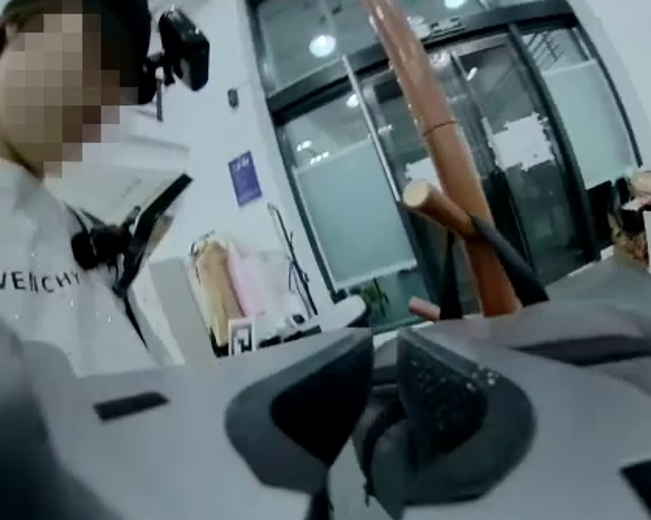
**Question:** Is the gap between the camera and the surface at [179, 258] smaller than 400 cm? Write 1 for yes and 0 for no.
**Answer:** 1

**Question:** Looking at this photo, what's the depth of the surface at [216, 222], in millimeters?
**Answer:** The depth is 2433 mm.

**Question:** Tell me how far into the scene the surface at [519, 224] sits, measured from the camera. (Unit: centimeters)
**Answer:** 166.9 cm.

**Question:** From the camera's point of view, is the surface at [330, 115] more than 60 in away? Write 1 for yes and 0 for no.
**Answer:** 1

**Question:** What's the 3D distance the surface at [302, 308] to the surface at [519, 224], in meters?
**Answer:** Around 2.005 m.

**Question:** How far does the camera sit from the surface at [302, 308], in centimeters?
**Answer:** The surface at [302, 308] sits about 164.1 cm away.

